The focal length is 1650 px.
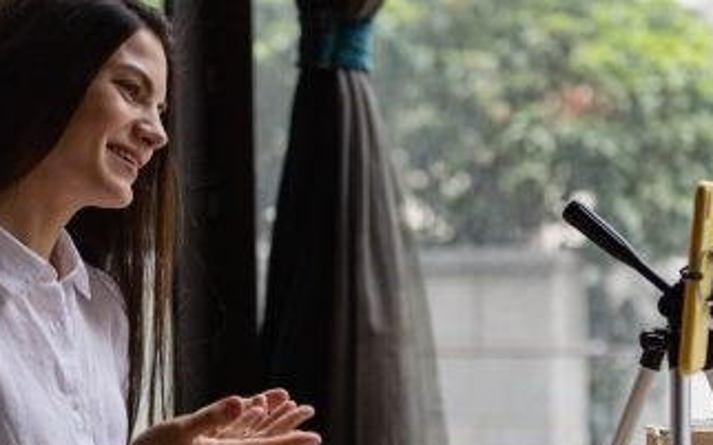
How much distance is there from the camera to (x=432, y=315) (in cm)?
270

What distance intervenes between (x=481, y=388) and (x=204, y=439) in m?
1.45

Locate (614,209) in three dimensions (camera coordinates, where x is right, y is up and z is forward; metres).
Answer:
(0.40, 0.02, 2.62)

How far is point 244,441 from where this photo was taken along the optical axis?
134cm

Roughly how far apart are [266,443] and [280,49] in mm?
1521

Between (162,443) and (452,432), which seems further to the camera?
(452,432)

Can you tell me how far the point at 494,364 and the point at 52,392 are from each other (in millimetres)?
1229

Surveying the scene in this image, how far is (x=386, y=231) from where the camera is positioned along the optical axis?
2573 mm

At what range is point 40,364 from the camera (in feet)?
5.20

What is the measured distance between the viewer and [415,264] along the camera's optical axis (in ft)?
8.57

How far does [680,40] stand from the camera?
2.58 metres

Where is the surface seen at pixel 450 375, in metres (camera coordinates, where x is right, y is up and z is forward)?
(0.15, -0.25, 2.72)

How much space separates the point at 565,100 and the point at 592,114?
5cm

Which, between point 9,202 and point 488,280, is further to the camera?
point 488,280

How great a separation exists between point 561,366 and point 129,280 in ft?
3.38

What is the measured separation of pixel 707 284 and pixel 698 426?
0.32 m

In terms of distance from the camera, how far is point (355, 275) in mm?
2544

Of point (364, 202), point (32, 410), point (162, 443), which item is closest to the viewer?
point (162, 443)

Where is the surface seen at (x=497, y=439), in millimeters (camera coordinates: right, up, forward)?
(229, -355, 2698)

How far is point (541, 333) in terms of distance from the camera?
104 inches

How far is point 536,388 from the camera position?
2.67m

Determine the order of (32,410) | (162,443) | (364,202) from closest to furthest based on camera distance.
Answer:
1. (162,443)
2. (32,410)
3. (364,202)
